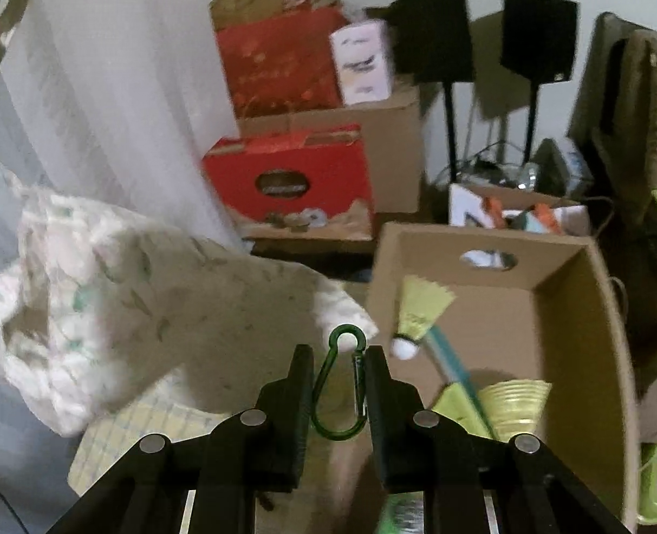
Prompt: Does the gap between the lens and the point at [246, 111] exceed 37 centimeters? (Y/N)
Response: Y

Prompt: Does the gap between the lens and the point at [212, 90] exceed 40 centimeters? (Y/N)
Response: Y

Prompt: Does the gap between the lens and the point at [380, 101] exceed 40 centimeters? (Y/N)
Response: Y

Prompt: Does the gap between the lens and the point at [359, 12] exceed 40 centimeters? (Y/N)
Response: Y

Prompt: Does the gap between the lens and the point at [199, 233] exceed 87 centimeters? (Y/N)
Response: N

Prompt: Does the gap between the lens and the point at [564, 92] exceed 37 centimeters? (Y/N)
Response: Y

